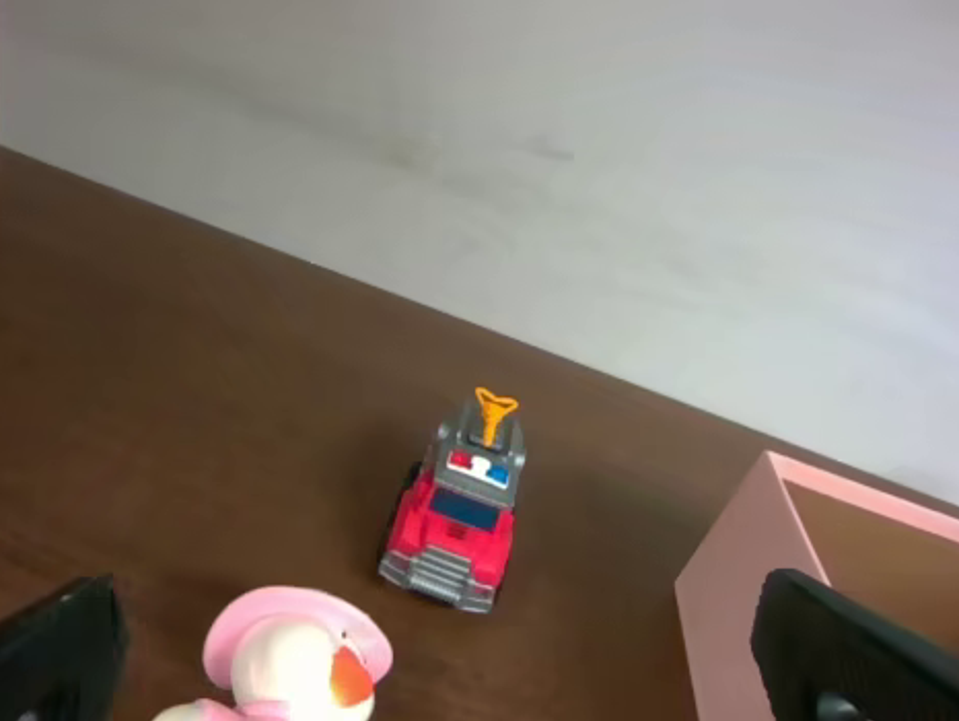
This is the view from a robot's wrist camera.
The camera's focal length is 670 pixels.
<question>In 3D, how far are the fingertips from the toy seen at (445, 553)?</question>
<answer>21.8 cm, roughly.</answer>
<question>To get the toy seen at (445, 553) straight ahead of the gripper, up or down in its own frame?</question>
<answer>Move the gripper down.</answer>
